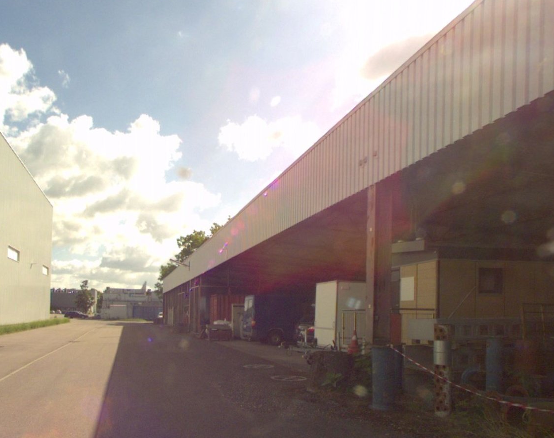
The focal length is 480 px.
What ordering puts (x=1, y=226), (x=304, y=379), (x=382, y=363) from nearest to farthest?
(x=382, y=363) → (x=304, y=379) → (x=1, y=226)

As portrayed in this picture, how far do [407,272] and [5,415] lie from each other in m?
9.41

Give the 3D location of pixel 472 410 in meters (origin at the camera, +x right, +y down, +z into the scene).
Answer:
(2.78, 2.79, 7.41)

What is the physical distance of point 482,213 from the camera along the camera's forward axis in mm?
18366

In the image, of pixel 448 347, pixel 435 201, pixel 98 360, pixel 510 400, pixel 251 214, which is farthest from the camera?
pixel 251 214

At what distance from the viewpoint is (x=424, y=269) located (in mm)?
11648

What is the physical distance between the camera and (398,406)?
7.63 meters

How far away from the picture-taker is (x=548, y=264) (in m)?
12.0

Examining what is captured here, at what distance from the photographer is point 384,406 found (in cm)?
748

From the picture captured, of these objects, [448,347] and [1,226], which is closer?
[448,347]

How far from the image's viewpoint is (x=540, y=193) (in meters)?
15.9

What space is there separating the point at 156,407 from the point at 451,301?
6923 mm

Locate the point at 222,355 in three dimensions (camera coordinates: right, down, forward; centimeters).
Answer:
(-195, 468, 1628)

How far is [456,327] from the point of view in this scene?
329 inches

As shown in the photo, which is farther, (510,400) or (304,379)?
(304,379)

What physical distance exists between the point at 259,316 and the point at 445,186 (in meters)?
9.52

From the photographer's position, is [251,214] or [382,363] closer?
[382,363]

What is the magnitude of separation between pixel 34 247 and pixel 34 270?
2.42m

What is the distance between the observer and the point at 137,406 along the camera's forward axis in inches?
278

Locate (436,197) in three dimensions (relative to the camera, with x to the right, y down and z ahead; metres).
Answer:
(4.70, -0.52, 16.83)

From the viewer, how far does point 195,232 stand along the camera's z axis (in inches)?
2827

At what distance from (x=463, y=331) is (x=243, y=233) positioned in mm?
11797

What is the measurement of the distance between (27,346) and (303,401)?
1528 centimetres
